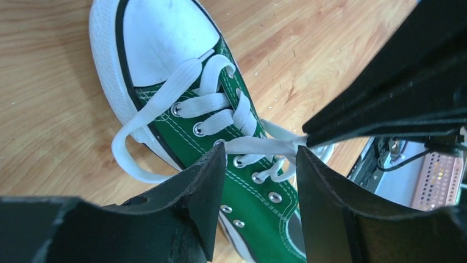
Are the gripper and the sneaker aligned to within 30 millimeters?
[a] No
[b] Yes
a
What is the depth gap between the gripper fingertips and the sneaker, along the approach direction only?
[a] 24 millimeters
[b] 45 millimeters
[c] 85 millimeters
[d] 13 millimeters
a
